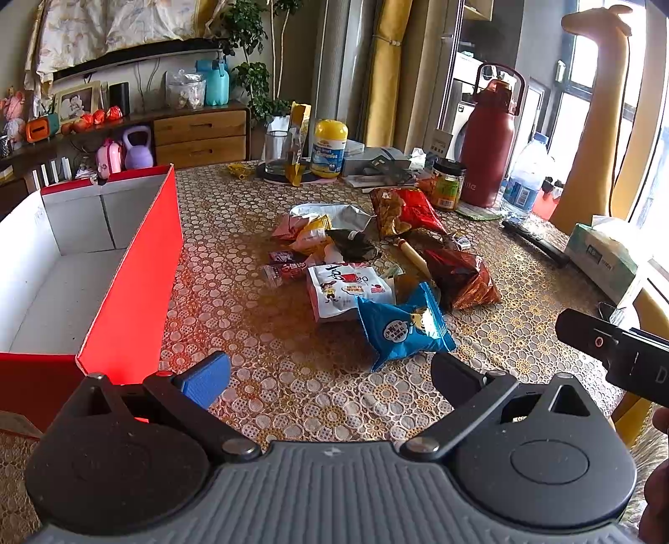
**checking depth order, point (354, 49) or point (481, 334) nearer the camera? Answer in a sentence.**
Between point (354, 49) and point (481, 334), the one closer to the camera is point (481, 334).

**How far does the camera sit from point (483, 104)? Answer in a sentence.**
Along the camera's viewing axis, point (483, 104) is 0.47 m out.

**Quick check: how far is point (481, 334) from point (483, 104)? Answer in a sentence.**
A string stretched from point (481, 334) to point (483, 104) would measure 0.44 m.

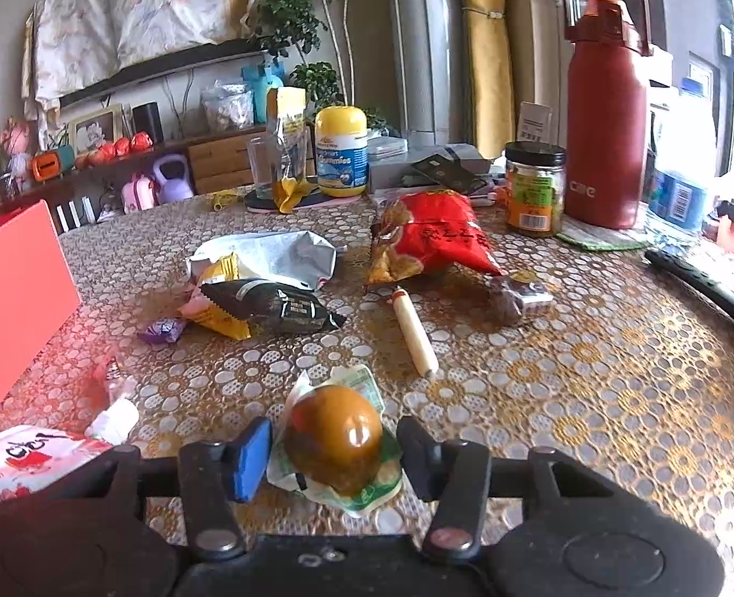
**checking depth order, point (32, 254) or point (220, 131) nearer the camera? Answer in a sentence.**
Between point (32, 254) and point (220, 131), the one closer to the camera is point (32, 254).

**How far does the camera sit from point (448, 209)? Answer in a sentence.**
Along the camera's viewing axis, point (448, 209) is 0.27 m out.

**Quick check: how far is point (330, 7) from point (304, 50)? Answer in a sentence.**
A string stretched from point (330, 7) to point (304, 50) would measure 0.22 m.

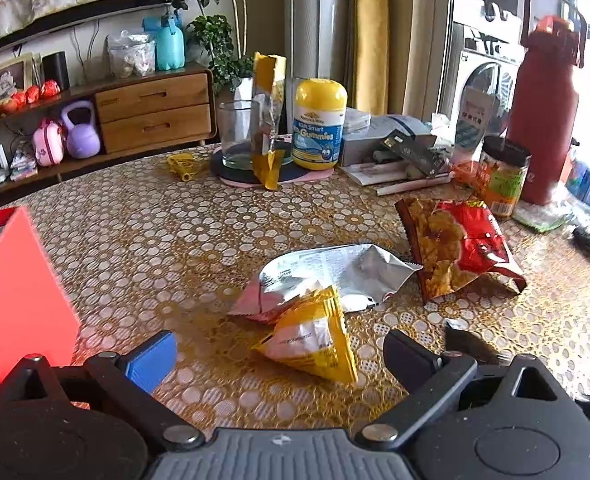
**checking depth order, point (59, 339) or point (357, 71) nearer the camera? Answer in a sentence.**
Between point (59, 339) and point (357, 71), the one closer to the camera is point (59, 339).

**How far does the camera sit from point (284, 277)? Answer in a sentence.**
Along the camera's viewing axis, point (284, 277) is 0.20 m out.

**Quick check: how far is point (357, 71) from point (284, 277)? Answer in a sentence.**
A string stretched from point (357, 71) to point (284, 277) would measure 1.35 m.

